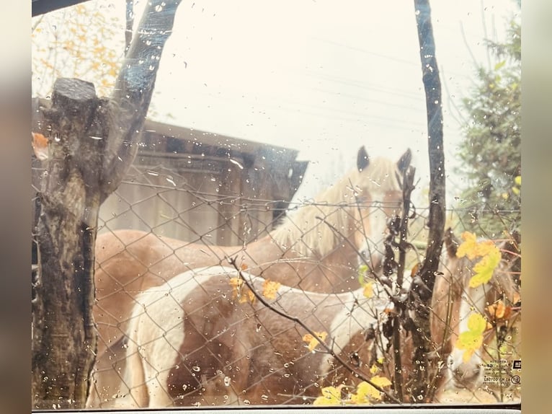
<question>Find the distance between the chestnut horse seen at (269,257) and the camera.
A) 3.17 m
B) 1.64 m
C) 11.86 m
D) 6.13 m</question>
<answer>A</answer>
